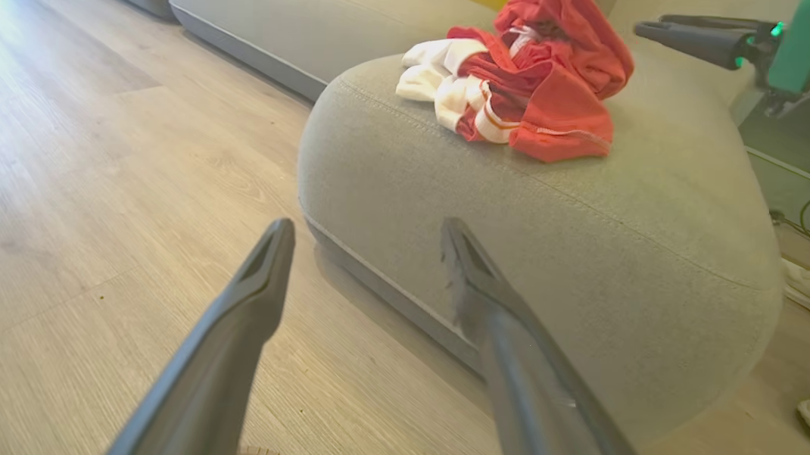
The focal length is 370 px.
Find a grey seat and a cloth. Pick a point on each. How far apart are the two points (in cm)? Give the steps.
Grey seat: at (628, 238), depth ≈ 33.0 cm
Cloth: at (518, 82), depth ≈ 37.2 cm
Gap in the image plane ≈ 17.4 cm
Depth gap = 37.2 − 33.0 = 4.2 cm
Total distance = √(gap in the image plane² + depth gap²) = √(17.4² + 4.2²) = 17.9 cm
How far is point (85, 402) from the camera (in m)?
0.42
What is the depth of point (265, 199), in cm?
78.1
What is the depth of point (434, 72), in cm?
43.2
